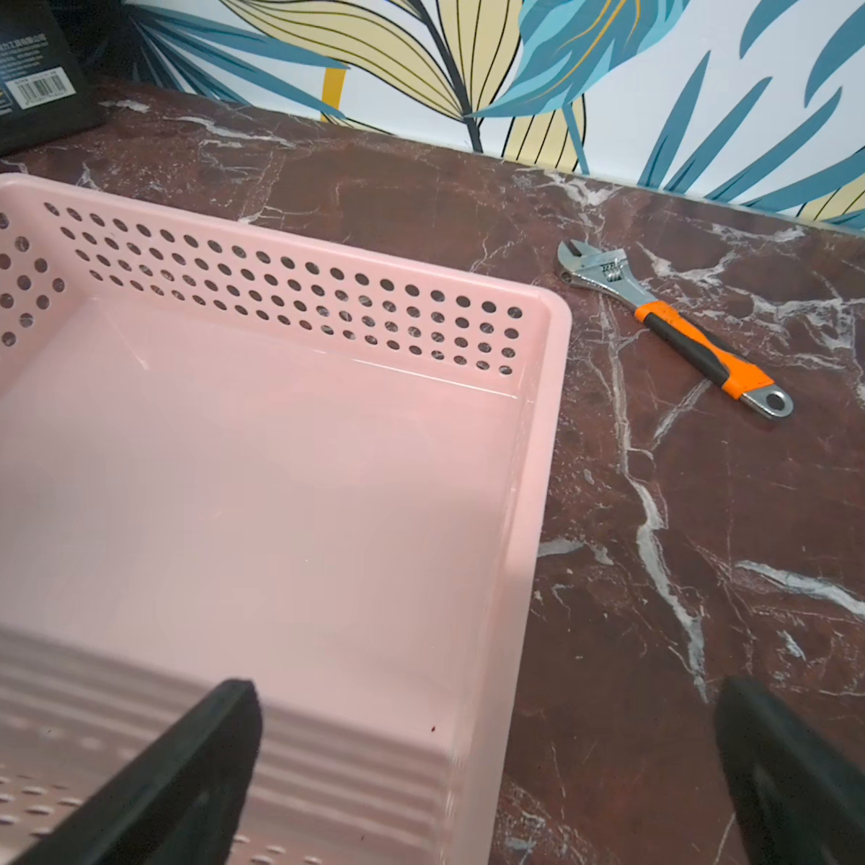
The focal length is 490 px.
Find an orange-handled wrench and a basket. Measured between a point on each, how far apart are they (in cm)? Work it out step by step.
Orange-handled wrench: at (592, 268), depth: about 37.8 cm
Basket: at (178, 455), depth: about 28.6 cm
Offset across the image: about 29.4 cm
Depth offset = 37.8 - 28.6 = 9.2 cm
Straight-line distance = sqrt(offset across the image^2 + depth offset^2) = sqrt(29.4^2 + 9.2^2) = 30.8 cm
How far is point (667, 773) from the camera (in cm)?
22.6
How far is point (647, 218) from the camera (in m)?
0.43
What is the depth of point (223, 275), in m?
0.30
